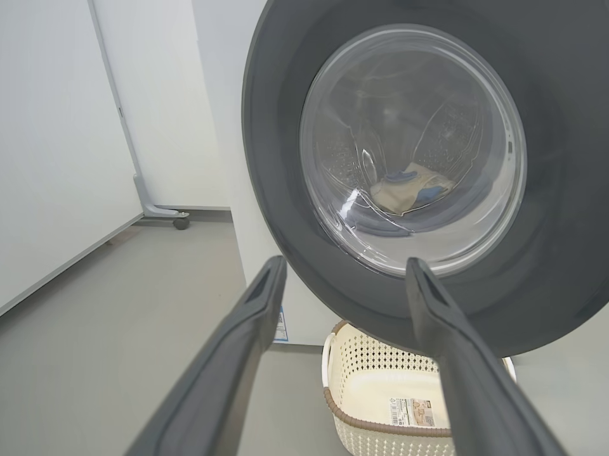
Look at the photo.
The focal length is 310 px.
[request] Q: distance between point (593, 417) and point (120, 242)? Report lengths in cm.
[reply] 153.3 cm
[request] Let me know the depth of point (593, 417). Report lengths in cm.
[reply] 48.8 cm
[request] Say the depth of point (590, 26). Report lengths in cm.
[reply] 18.1 cm
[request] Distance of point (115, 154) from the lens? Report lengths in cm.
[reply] 116.9 cm
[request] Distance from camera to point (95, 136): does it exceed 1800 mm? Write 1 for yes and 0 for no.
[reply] 0
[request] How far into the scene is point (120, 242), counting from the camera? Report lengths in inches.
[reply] 52.2 in
